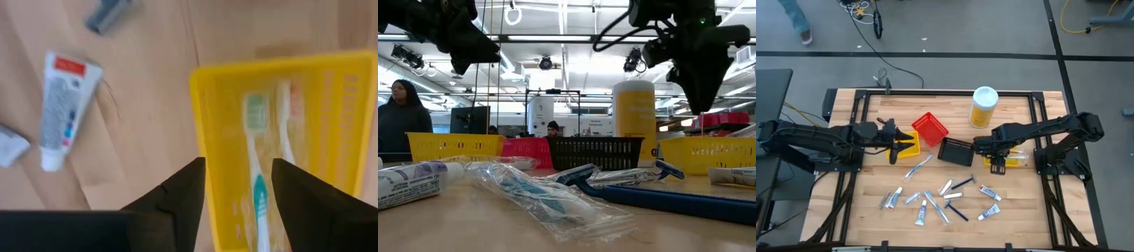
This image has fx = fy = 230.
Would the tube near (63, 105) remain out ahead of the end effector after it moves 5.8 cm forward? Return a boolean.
True
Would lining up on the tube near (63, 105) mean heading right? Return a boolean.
False
